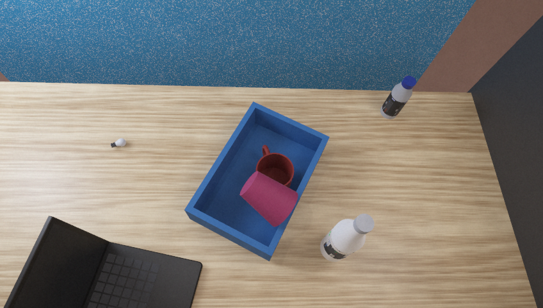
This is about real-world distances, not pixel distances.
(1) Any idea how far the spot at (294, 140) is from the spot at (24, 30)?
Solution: 0.911 meters
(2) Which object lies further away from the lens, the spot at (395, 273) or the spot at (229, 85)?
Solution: The spot at (229, 85)
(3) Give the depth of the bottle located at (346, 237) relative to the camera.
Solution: 0.608 meters
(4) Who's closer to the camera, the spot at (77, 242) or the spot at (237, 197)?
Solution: The spot at (77, 242)
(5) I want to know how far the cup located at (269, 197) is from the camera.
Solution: 0.659 meters
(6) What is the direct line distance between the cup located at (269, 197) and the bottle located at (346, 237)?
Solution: 0.159 meters
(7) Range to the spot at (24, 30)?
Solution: 1.063 meters
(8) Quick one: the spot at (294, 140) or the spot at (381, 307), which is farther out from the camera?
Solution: The spot at (294, 140)
